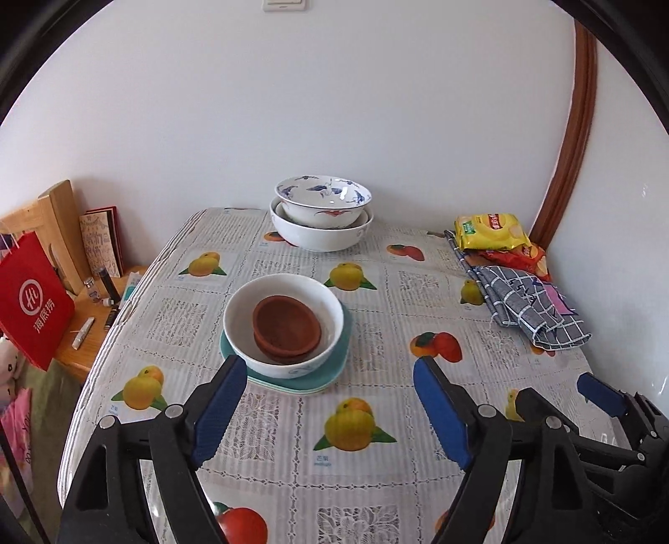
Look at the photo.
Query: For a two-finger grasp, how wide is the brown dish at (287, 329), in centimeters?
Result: 7.3cm
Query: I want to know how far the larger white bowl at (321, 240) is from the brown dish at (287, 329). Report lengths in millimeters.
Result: 203mm
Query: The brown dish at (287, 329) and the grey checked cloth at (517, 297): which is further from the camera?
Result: the grey checked cloth
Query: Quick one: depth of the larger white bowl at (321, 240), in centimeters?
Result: 42.0cm
